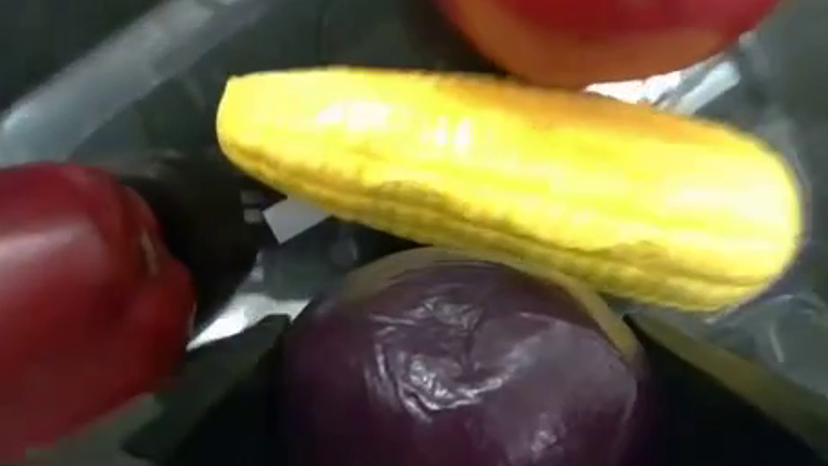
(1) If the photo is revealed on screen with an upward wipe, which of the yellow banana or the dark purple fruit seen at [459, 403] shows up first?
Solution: the dark purple fruit
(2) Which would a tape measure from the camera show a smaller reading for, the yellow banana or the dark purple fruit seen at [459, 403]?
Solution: the dark purple fruit
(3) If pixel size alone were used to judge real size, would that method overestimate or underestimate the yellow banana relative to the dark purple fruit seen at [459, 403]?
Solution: underestimate
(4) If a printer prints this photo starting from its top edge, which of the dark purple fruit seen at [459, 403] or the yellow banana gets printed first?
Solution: the yellow banana
